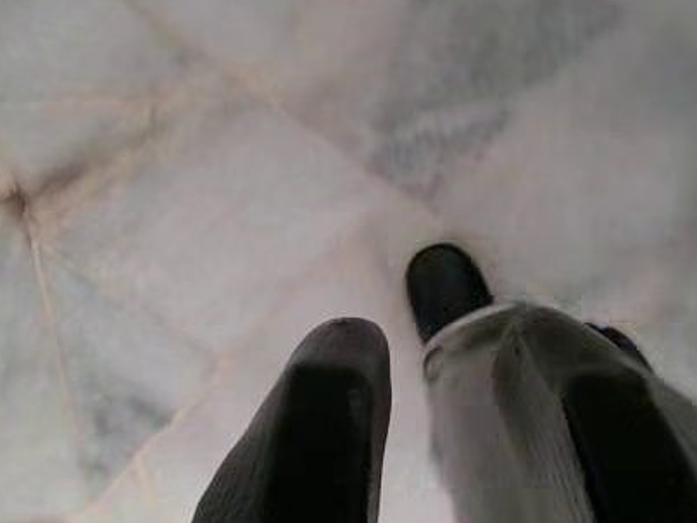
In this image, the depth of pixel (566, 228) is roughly 62.2 cm.
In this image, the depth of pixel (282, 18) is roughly 66.9 cm.
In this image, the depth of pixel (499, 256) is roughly 63.1 cm.
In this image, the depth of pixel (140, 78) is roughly 69.2 cm.
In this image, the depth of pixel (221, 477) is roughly 8.5 cm.
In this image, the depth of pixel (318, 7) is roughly 66.3 cm.
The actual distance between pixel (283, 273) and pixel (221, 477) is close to 58.2 cm.
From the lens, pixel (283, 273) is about 66.5 cm away.
